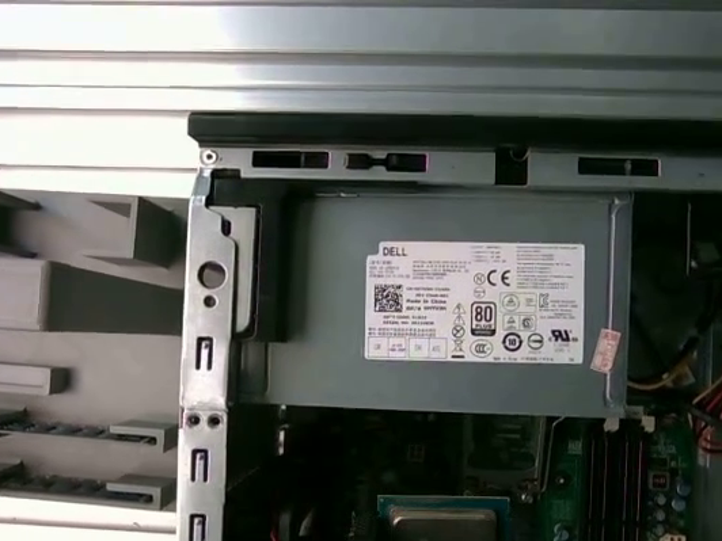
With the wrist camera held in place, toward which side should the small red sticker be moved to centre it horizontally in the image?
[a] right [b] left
b
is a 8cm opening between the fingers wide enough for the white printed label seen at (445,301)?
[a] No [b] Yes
b
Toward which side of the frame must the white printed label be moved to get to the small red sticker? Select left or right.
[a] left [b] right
b
